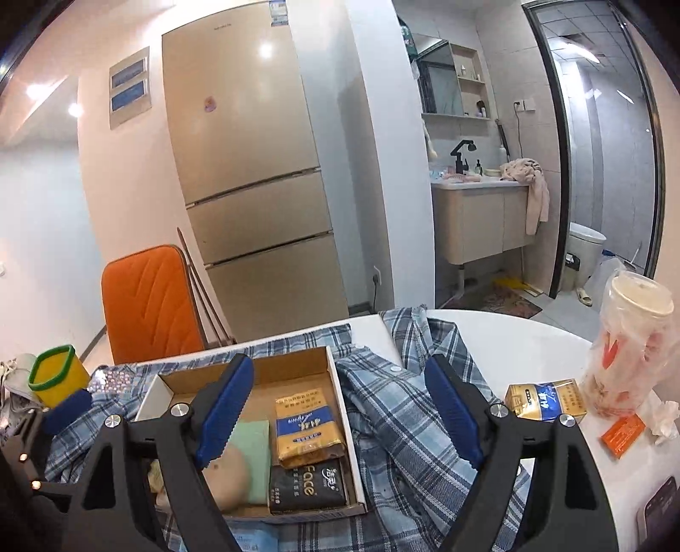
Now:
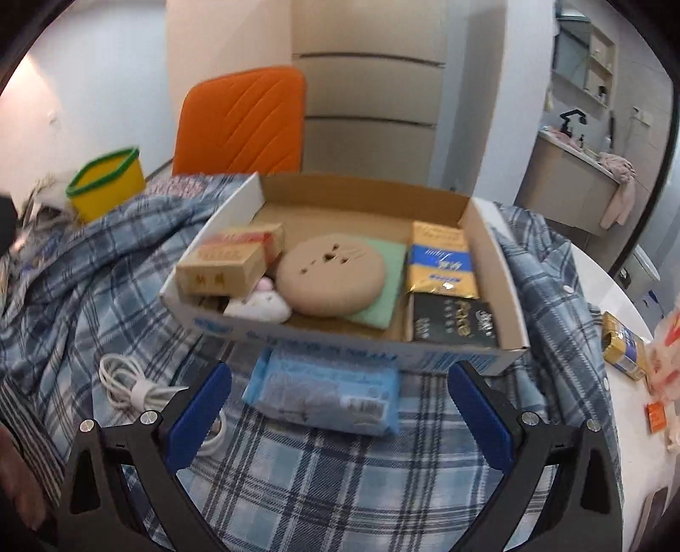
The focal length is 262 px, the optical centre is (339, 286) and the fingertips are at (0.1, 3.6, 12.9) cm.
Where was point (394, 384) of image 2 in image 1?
[264, 540]
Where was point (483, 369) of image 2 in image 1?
[340, 515]
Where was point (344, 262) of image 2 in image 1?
[216, 467]
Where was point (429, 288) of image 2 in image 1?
[294, 452]
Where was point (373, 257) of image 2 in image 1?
[234, 456]
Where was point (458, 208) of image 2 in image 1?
[320, 360]
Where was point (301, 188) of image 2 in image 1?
[198, 378]
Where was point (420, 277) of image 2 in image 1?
[285, 445]
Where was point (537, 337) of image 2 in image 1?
[399, 472]
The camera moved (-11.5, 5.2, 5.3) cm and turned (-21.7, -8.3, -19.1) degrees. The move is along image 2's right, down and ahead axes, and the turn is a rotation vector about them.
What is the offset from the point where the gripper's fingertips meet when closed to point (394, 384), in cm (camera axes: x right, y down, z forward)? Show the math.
Match in image 1: (264, 540)
Lens distortion: too large to triangulate
Depth ≈ 13.4 cm
Right of the camera ≈ 3.0 cm
Down from the camera ≈ 5.4 cm
Offset = (right, down, depth) - fingertips = (3.0, 5.4, 13.4) - (0.1, 3.6, 12.9) = (2.9, 1.8, 0.5) cm
Between the fingers? maybe
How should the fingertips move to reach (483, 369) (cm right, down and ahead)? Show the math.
Match in image 1: (340, 515)
Lens distortion: too large to triangulate
Depth ≈ 14.7 cm
Right of the camera ≈ 9.4 cm
Down from the camera ≈ 5.4 cm
Offset = (right, down, depth) - fingertips = (9.4, 5.4, 14.7) - (0.1, 3.6, 12.9) = (9.3, 1.8, 1.8) cm
Between the fingers? no
